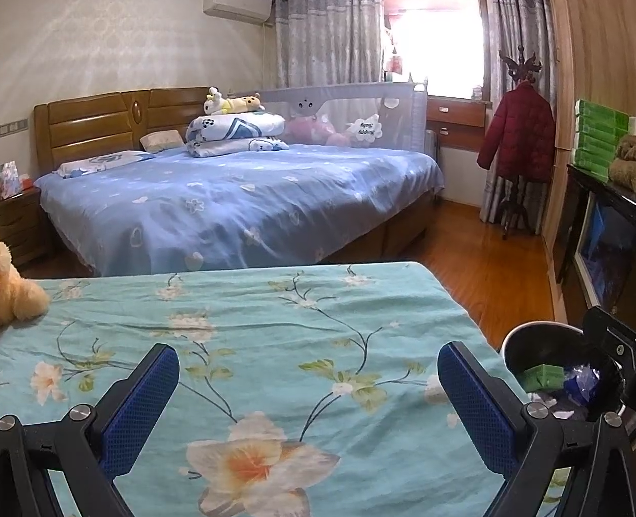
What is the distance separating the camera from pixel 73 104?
1517 millimetres

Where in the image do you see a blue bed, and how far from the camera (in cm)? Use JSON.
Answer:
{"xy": [243, 207], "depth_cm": 66.2}

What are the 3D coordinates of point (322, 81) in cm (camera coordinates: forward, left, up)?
(270.1, -5.6, 168.0)

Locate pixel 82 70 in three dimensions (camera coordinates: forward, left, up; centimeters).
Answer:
(149.6, 167.2, 135.1)

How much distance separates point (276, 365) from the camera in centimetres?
29.4

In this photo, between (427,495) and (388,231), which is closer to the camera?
(427,495)

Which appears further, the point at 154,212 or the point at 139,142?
the point at 139,142

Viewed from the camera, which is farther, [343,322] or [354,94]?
[354,94]

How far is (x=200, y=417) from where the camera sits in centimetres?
23.1

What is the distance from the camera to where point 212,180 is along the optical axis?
30.44 inches

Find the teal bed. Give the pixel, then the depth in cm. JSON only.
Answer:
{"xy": [254, 339], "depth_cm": 33.0}

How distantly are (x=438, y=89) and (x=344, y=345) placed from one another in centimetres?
286.9

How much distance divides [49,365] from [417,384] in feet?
1.299

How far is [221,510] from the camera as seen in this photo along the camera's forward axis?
15.6 cm

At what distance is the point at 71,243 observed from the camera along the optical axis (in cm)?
84.9

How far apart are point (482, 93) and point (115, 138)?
9.430 feet

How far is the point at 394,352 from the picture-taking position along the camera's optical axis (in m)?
0.308

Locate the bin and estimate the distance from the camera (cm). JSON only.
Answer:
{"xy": [516, 352], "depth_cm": 36.0}

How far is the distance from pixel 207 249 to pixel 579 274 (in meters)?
1.246

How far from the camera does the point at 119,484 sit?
0.156 m
